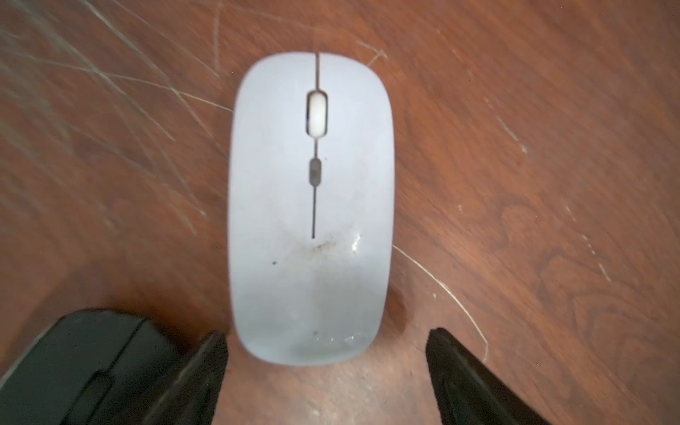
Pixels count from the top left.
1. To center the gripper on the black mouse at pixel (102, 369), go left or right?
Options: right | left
left
